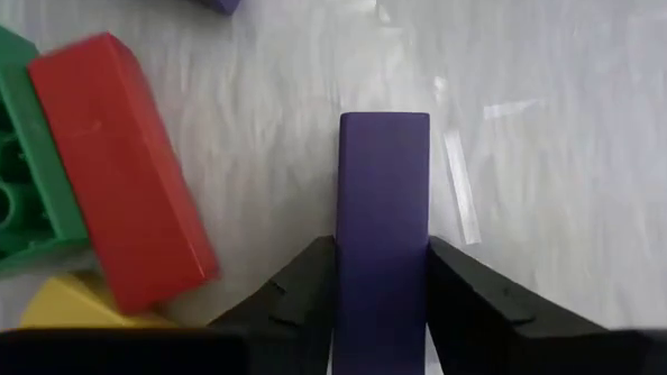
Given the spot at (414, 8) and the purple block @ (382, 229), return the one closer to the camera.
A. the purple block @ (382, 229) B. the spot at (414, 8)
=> A.
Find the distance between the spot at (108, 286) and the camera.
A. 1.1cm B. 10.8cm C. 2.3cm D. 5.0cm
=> B.
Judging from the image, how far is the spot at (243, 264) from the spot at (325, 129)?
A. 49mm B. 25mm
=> A.
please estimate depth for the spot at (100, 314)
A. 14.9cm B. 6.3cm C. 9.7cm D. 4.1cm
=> C.
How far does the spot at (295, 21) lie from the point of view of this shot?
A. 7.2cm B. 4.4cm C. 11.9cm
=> C.
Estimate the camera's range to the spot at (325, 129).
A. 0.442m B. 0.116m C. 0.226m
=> B.
